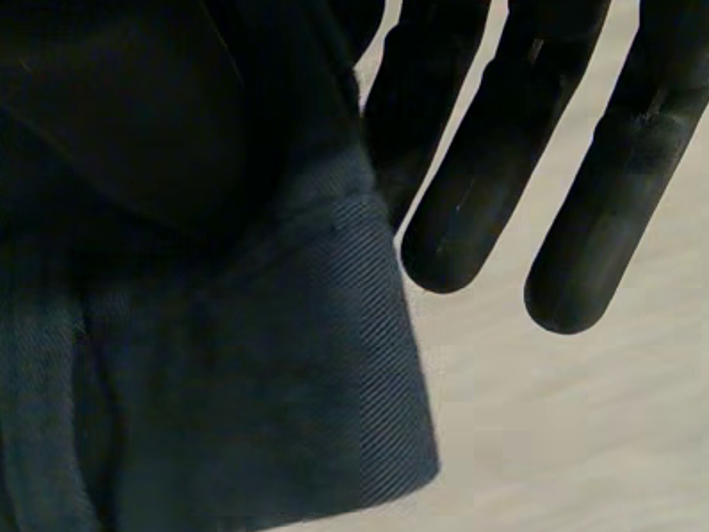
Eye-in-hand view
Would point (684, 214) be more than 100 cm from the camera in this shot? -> No
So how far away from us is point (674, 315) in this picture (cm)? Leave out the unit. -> 55.3
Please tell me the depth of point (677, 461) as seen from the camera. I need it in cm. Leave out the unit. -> 55.4
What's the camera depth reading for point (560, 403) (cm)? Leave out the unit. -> 56.4
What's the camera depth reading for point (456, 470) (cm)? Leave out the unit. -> 57.5
